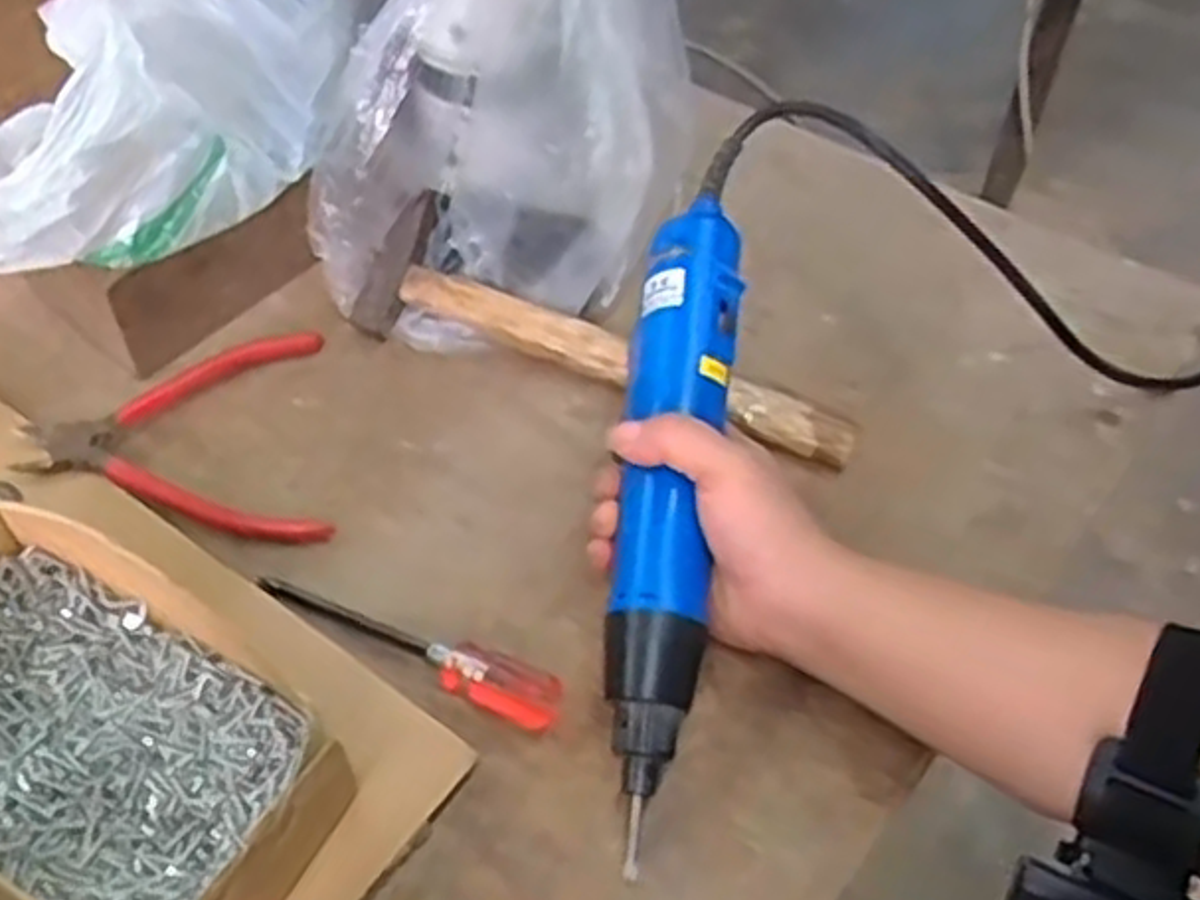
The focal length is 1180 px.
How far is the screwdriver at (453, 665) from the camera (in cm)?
47.2
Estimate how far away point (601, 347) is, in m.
0.539
